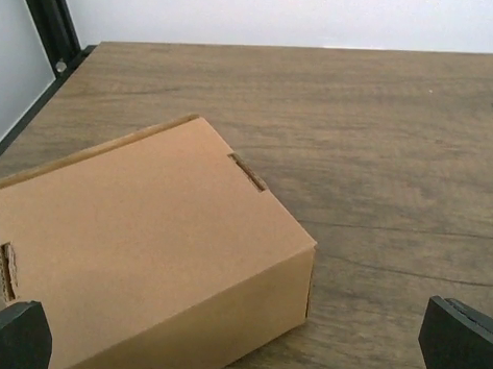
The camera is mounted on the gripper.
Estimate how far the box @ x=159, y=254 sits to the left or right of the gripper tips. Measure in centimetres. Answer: My estimate is 2.9 cm to the left.
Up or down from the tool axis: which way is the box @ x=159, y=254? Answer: Shift down.
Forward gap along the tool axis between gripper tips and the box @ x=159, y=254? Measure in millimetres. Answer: 60 mm along the approach axis.
